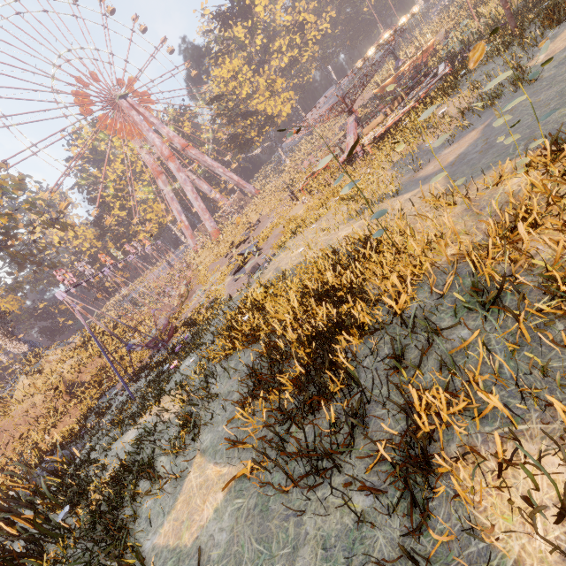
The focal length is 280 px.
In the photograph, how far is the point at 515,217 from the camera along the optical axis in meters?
3.51

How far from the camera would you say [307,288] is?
6.14 m

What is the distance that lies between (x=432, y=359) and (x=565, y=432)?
51.8 inches

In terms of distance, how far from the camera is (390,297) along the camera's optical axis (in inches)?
177

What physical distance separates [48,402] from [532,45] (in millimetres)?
31433

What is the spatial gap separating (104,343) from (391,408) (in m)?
26.9

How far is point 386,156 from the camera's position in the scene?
12.6m

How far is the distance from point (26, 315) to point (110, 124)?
3885 centimetres

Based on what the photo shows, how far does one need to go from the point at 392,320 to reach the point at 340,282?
5.55ft

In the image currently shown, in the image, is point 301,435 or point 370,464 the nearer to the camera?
point 370,464

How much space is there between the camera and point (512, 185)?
4449mm

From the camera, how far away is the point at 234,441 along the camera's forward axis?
413 centimetres

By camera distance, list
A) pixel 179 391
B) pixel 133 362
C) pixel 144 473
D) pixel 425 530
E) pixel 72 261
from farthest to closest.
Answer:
pixel 72 261, pixel 133 362, pixel 179 391, pixel 144 473, pixel 425 530

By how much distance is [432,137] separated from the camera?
10.3 m

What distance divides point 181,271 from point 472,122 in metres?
44.8

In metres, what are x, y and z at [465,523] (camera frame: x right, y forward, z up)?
(1.36, 2.10, -1.79)

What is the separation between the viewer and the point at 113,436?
8172 millimetres

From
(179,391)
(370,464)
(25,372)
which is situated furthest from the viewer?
(25,372)

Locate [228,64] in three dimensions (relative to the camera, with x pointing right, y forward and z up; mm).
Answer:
(-8264, 43000, 33258)

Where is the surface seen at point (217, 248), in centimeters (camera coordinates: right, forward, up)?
(-920, 4006, 495)

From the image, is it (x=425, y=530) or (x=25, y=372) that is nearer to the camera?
(x=425, y=530)

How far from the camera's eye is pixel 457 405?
270cm

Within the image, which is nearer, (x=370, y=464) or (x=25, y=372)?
(x=370, y=464)
